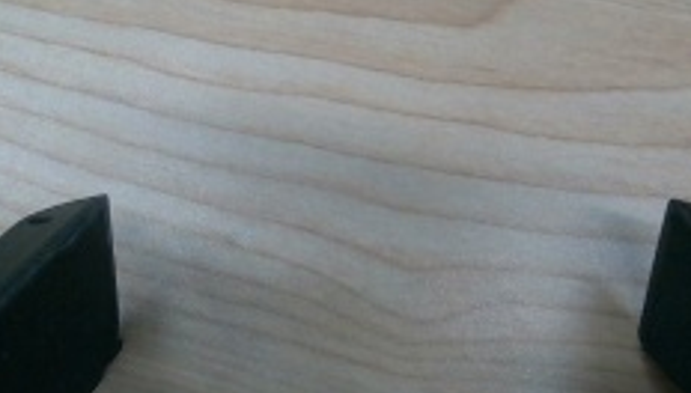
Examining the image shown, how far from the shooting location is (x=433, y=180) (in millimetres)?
114

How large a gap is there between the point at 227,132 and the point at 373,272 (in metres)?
0.037

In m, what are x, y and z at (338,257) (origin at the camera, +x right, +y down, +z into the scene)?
(-0.001, 0.010, 0.106)

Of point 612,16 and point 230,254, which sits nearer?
point 230,254

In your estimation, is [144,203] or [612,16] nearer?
[144,203]

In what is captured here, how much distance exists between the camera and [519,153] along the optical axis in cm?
11.7

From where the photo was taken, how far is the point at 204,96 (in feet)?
0.397

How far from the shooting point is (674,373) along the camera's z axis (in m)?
0.092

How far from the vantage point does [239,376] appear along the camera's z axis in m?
0.097

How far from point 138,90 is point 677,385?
4.00 inches

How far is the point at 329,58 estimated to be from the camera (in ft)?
0.414

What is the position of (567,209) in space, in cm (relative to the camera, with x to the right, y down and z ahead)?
(3.8, 0.2, 11.2)

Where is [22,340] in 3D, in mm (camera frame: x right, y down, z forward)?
(-33, 15, 64)

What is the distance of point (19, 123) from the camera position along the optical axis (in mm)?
117

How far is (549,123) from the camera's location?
0.395 feet

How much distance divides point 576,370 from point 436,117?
1.95 inches

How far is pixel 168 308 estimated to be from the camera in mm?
101

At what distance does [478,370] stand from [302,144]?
49mm

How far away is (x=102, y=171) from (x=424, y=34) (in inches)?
2.64

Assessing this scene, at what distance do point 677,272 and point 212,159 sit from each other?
7.4 cm
